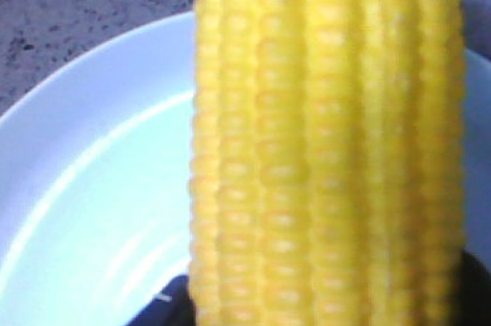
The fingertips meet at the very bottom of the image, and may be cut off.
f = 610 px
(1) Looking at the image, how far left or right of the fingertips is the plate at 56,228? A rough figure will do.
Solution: left: 0.07m
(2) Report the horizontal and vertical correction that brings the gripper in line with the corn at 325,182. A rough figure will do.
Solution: left: 0.00m and up: 0.03m
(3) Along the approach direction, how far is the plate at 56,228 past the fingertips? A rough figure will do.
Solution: 0.05m
